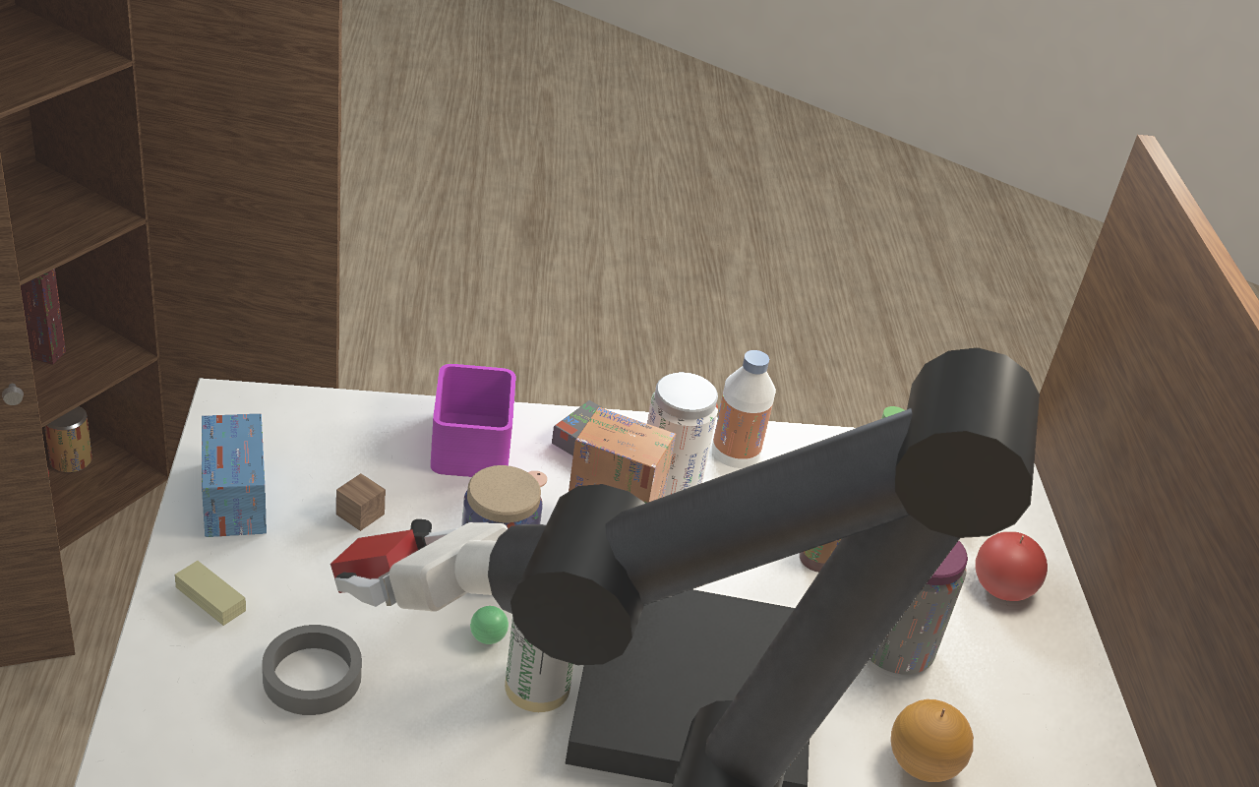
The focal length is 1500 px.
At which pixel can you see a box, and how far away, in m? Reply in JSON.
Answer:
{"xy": [233, 475], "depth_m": 1.612}

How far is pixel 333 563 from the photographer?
1.201 meters

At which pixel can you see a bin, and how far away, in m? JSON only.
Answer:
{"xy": [472, 405], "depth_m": 1.843}

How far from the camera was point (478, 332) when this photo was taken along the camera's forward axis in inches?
128.66

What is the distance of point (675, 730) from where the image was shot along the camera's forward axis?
146.4 centimetres

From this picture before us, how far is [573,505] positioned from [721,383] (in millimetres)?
2182

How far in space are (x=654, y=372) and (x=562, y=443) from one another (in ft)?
4.686

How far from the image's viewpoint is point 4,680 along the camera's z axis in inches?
93.87

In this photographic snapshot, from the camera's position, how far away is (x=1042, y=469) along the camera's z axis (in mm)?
1897

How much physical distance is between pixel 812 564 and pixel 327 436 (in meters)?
0.594

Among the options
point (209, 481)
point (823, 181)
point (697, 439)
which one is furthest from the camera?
point (823, 181)

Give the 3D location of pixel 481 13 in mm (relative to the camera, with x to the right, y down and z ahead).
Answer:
(-449, -1152, 4538)

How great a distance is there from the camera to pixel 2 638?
2.365 metres

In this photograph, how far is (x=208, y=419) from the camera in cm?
167.7

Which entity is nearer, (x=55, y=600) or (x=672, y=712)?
(x=672, y=712)

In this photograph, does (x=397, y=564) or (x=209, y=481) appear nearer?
(x=397, y=564)

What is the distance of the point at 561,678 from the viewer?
1483mm

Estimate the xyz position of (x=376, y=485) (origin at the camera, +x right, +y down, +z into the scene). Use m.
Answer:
(-0.284, 0.103, 1.678)

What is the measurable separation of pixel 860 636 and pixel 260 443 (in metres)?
0.820
